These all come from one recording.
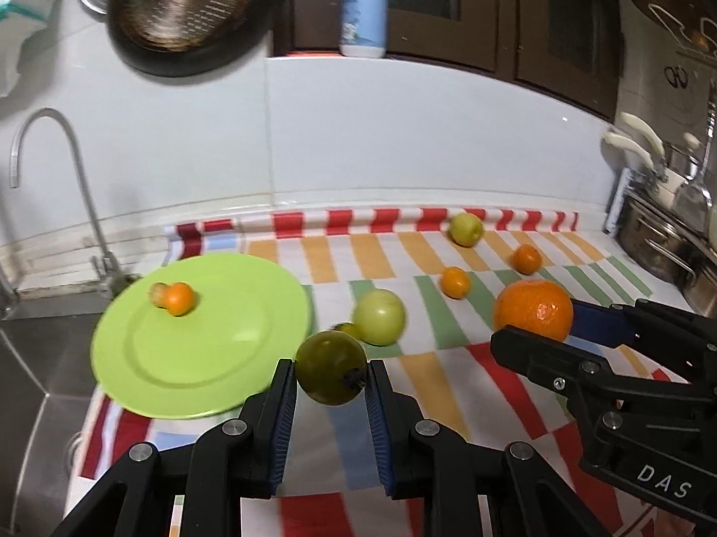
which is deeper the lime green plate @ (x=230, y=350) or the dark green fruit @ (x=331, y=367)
the lime green plate
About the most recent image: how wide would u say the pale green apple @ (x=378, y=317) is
around 1.9 inches
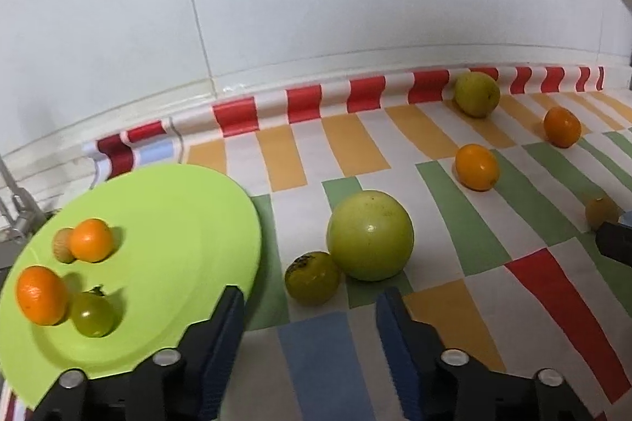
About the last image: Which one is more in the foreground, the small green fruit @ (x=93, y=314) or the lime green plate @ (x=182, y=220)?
the small green fruit
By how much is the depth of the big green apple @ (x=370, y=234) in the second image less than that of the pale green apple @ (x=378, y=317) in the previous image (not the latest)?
3.7 inches
